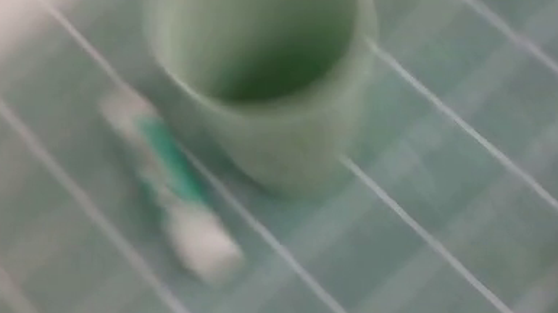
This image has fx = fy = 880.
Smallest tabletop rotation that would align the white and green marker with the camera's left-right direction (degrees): 61
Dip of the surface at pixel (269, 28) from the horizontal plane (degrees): 82
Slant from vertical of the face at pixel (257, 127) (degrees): 4
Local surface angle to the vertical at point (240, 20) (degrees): 11
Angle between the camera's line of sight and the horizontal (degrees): 62
